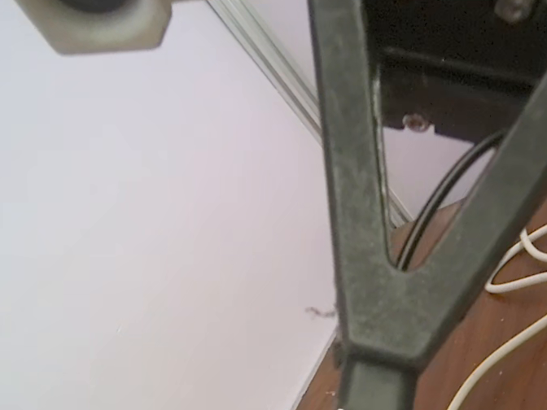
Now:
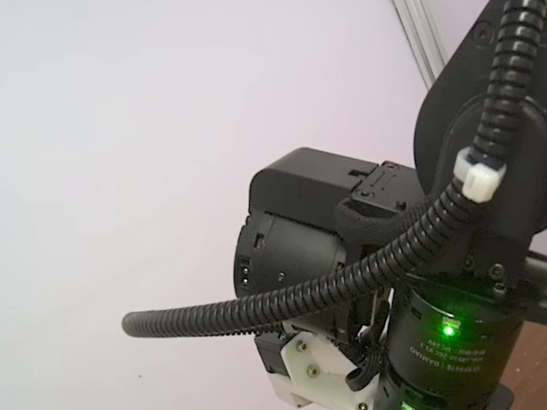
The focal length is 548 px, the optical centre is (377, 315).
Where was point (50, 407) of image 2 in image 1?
out of view
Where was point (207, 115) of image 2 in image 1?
[11, 160]
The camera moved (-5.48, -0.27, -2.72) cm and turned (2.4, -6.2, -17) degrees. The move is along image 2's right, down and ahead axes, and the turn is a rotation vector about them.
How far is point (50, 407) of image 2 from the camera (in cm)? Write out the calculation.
Match in image 1: out of view, so can't triangulate
Estimated depth ≈ 49.0 cm
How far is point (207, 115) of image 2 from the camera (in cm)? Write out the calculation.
Match in image 1: (11, 160)
Lens distortion: small, but non-square pixels can throw off triangulation
Estimated depth ≈ 57.3 cm
